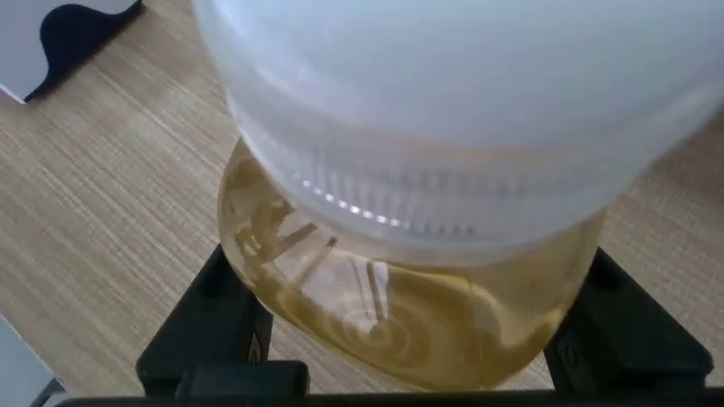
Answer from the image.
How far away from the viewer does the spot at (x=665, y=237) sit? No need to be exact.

20 centimetres

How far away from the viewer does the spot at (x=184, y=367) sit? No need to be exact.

7 centimetres

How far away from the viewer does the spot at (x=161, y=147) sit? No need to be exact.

23 centimetres

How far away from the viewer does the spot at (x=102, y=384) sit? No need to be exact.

18 centimetres

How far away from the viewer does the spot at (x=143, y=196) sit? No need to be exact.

22 centimetres

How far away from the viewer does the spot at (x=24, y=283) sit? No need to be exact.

20 centimetres

